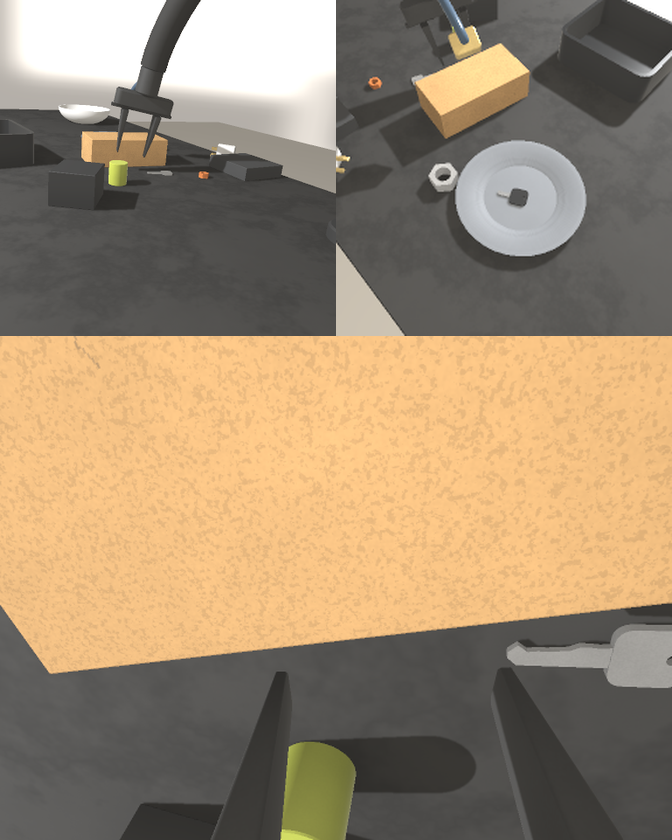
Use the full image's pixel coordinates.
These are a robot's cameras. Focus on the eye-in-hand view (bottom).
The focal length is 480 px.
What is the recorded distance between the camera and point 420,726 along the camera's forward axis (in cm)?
18.5

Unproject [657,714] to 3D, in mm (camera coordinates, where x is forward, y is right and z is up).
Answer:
(162, 112, -44)

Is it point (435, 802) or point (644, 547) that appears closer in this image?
point (644, 547)

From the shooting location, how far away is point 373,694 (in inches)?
7.11

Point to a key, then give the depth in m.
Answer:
(623, 655), 0.149 m

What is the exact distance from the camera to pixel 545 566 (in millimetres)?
78

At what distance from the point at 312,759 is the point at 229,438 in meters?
0.15

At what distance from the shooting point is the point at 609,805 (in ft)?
0.62

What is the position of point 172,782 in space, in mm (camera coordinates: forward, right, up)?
(233, -80, -96)

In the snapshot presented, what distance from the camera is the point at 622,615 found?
146 millimetres

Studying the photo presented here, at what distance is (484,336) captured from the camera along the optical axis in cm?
6.3

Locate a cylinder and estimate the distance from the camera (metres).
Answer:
[314, 812], 0.172 metres

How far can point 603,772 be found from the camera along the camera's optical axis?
0.18 metres

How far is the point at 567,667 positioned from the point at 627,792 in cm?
7.0

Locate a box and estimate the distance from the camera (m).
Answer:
(341, 458), 0.075 m

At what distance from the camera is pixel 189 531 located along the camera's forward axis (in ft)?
0.28

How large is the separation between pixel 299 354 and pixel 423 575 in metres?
0.04

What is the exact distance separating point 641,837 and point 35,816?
312 mm
